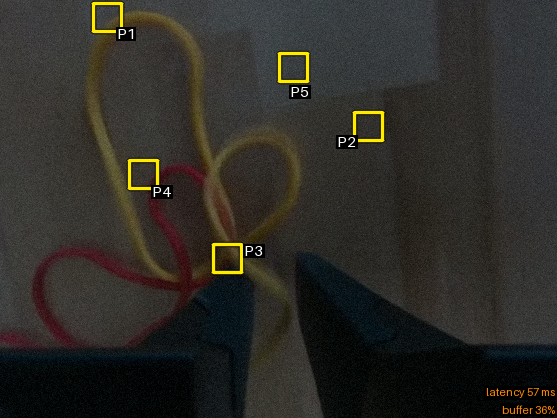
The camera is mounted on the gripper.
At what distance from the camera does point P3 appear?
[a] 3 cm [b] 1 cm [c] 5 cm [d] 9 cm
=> [d] 9 cm
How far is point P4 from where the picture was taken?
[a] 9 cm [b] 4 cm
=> [a] 9 cm
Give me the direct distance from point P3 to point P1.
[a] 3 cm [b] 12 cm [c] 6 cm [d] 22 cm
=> [c] 6 cm
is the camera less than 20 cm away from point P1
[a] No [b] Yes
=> [b] Yes
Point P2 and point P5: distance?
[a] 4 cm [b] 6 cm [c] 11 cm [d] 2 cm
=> [d] 2 cm
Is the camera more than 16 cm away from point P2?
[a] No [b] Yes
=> [a] No
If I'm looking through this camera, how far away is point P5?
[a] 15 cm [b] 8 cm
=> [b] 8 cm
